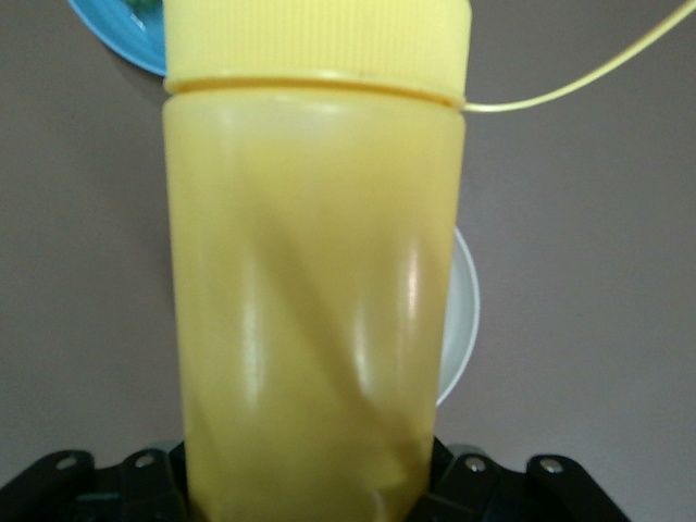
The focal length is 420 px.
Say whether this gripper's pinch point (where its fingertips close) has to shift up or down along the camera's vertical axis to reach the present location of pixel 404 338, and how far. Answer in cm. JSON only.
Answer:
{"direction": "up", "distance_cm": 4.5}

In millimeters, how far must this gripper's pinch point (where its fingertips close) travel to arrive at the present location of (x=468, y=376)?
187

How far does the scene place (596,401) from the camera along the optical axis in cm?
32.4

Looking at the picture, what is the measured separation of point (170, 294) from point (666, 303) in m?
0.373

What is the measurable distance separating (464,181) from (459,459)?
9.13 inches

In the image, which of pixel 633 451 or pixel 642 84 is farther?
pixel 633 451

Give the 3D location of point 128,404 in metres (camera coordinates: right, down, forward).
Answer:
(-0.167, 0.106, 0.315)

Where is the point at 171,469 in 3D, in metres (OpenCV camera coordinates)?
(-0.043, 0.050, 0.101)

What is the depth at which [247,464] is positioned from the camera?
0.085 metres

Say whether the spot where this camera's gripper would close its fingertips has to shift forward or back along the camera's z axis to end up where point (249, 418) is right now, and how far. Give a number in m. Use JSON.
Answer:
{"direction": "back", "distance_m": 0.081}

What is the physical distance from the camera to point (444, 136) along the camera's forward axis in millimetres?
82

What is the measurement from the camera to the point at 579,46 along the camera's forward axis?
296 mm

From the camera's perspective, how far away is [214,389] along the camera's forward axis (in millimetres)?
85

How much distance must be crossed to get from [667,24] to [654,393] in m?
0.273

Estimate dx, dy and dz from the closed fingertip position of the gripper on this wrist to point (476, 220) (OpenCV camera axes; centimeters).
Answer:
(10.3, -9.1, 14.3)

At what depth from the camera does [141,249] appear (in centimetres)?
30.2

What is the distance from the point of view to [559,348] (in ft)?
1.046

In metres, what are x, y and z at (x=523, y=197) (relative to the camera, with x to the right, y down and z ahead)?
(0.126, -0.048, 0.306)

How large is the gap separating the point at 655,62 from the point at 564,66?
6.5 centimetres

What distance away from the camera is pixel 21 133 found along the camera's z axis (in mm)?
290

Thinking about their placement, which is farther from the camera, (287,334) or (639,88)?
(639,88)

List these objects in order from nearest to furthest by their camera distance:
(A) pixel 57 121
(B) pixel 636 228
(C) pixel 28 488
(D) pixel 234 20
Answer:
(D) pixel 234 20, (C) pixel 28 488, (A) pixel 57 121, (B) pixel 636 228

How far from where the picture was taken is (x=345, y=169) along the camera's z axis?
72 mm

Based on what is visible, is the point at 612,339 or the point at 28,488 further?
the point at 612,339

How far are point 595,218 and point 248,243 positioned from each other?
309 mm

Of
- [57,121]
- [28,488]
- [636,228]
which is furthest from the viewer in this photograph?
[636,228]

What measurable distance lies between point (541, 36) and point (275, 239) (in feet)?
1.010
